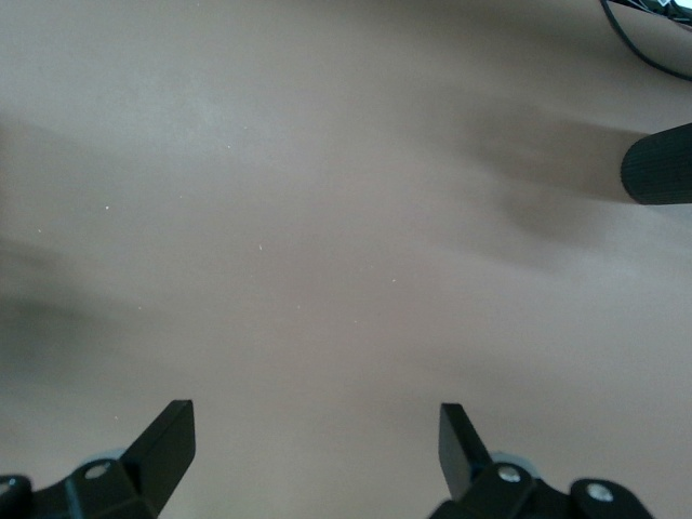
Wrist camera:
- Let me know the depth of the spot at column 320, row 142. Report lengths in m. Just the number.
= 0.569
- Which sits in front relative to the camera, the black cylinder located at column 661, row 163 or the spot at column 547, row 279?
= black cylinder located at column 661, row 163
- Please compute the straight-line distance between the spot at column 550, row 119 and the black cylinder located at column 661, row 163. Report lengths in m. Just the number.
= 0.144
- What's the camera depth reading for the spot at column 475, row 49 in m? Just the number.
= 0.555
